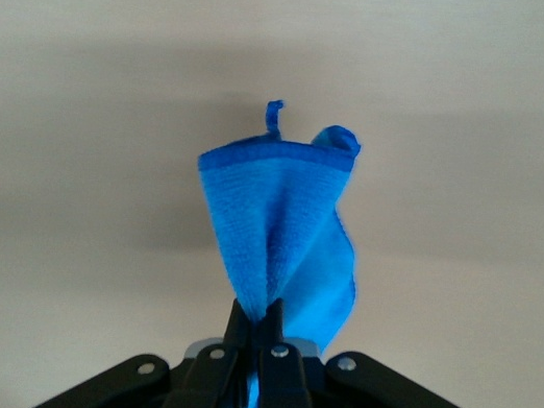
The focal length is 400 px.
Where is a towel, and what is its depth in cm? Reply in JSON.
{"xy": [274, 189], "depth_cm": 17.2}
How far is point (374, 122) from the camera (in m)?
0.372
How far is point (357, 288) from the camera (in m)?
0.427
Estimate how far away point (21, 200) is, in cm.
42.4
